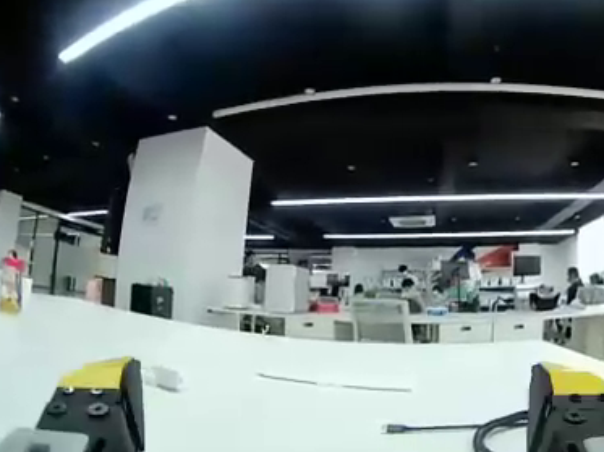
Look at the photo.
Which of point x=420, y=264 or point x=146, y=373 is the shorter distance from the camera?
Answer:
Point x=146, y=373.
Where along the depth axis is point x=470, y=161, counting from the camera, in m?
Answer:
4.03 meters.
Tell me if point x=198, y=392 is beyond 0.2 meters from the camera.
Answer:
Yes.
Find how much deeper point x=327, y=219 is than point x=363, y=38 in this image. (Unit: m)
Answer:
3.04 meters.
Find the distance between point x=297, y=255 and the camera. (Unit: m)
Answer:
5.64 meters.
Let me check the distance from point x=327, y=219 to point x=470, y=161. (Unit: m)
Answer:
2.41 meters.
